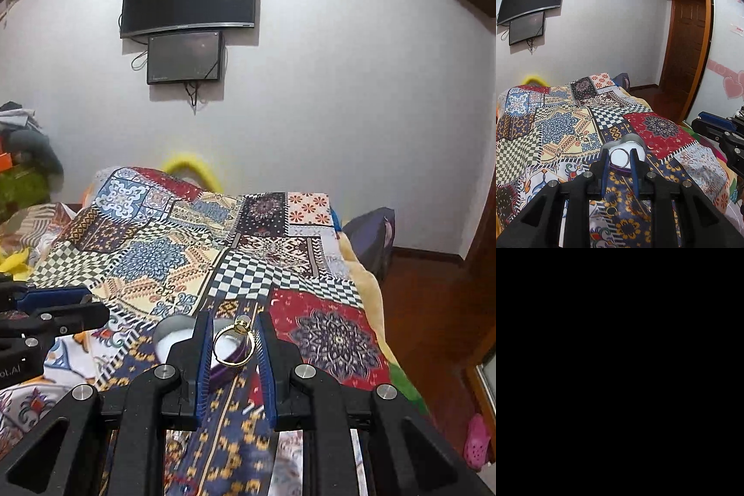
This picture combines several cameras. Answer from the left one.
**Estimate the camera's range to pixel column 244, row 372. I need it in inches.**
10.2 in

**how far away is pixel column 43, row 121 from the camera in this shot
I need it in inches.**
49.3 in

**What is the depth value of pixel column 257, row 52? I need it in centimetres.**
111.8 cm

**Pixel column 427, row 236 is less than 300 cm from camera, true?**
Yes

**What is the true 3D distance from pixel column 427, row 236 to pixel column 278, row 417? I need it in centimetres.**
200.1 cm

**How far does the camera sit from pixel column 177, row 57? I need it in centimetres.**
107.6 cm

